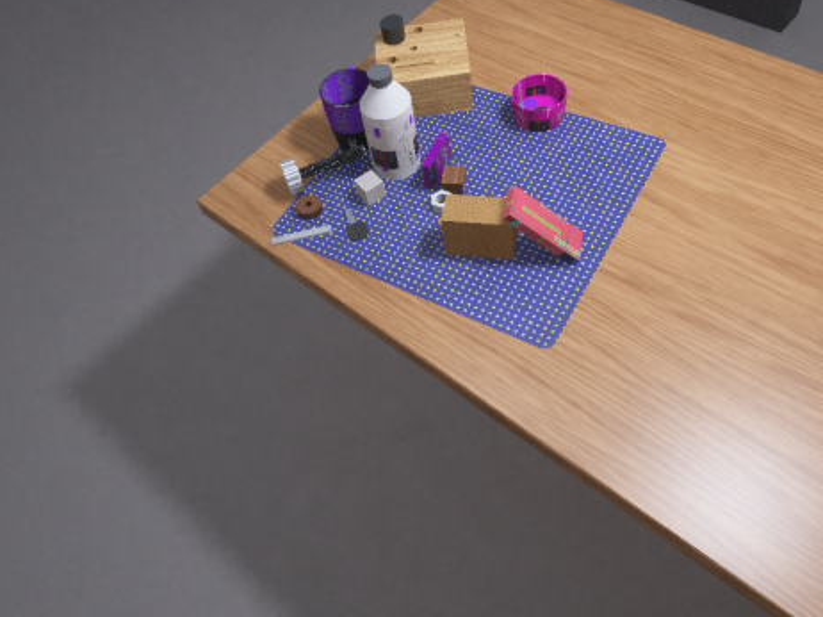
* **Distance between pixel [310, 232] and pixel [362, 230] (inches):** 2.7
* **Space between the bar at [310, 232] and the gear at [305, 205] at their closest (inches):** 0.8
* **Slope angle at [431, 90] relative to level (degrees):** 90
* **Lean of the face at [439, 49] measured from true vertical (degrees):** 90
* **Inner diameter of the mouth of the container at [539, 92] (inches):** 2.8
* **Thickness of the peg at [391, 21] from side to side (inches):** 1.3
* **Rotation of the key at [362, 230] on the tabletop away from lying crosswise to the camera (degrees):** 70
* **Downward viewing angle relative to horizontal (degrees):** 56
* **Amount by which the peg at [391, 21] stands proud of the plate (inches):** 1.1
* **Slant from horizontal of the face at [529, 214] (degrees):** 44
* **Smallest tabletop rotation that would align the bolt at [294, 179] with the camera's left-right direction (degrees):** 21
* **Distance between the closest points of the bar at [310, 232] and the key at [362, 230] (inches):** 0.7
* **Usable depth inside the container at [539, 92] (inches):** 1.3
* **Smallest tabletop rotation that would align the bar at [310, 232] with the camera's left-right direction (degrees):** 11
